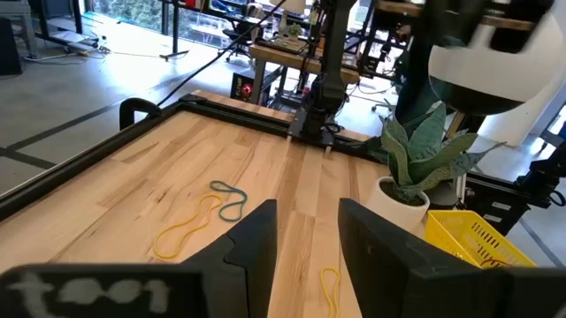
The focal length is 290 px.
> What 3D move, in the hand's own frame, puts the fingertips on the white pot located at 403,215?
Roughly 192 millimeters to the right, 197 millimeters down and 334 millimeters forward.
